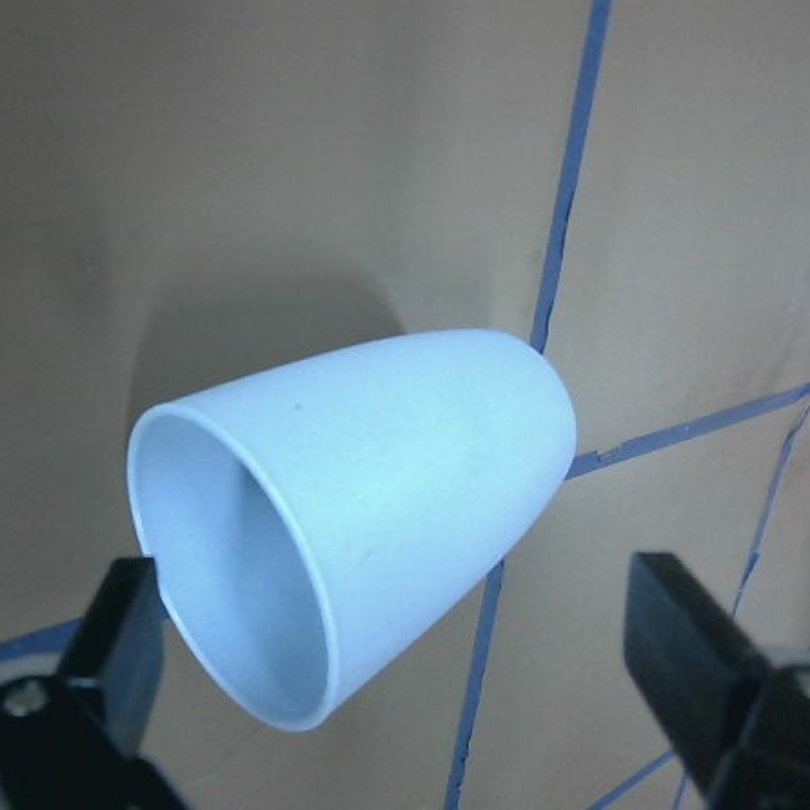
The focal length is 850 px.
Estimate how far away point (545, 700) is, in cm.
40.4
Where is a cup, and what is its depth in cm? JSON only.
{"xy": [324, 500], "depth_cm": 16.9}
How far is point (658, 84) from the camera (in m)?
0.302
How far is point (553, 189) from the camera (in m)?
0.286
